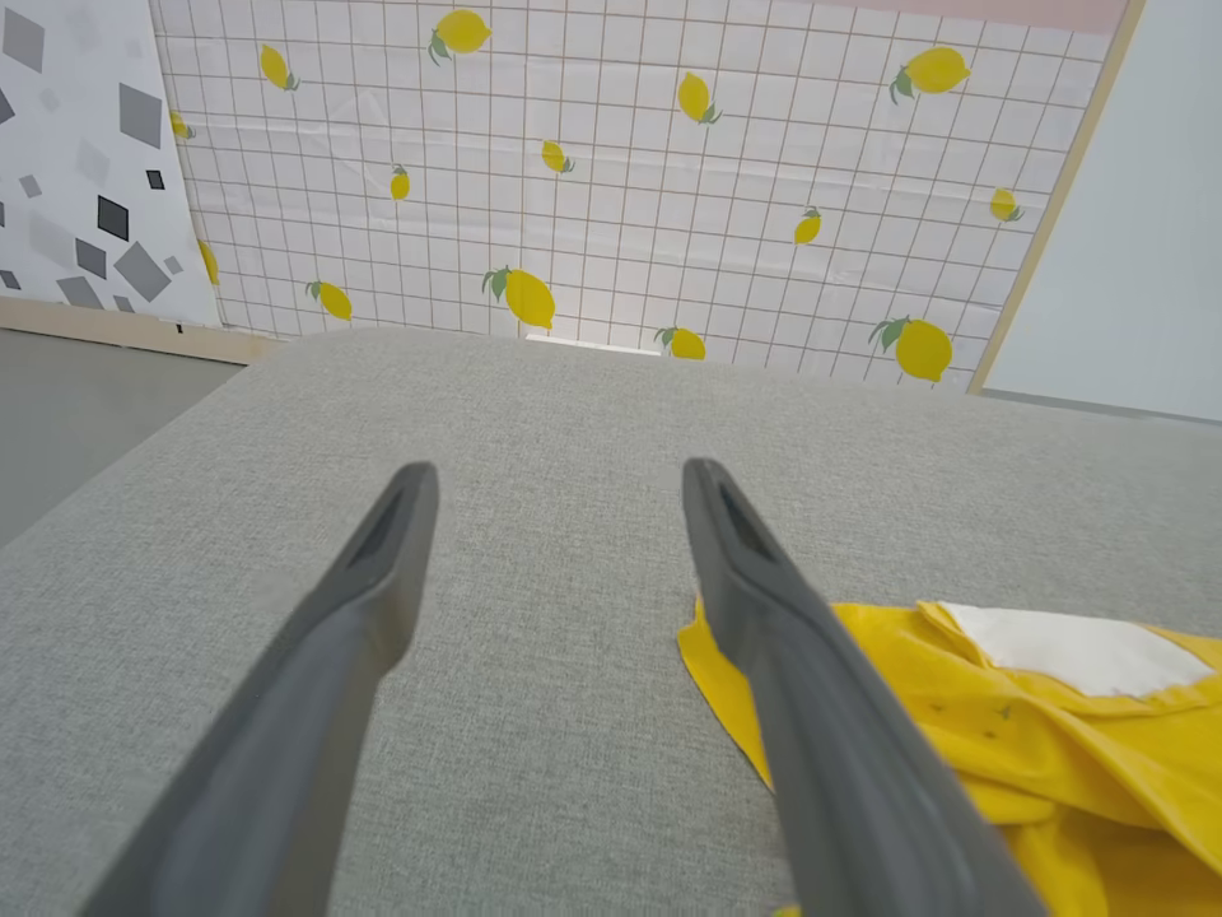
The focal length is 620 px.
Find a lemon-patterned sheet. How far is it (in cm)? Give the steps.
Pixel: (693, 180)
Opposite edges: (190, 194), (1050, 194)
Apparent size = 1050 - 190 = 860 px
True size ≈ 120.9 cm
Distance = focal length · true size / apparent size = 620 · 120.9 / 860 = 87.2 cm
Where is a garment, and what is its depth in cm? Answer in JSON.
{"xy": [1162, 785], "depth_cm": 15.0}
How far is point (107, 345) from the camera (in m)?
1.176
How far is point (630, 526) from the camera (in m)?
0.277
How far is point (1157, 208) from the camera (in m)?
0.873
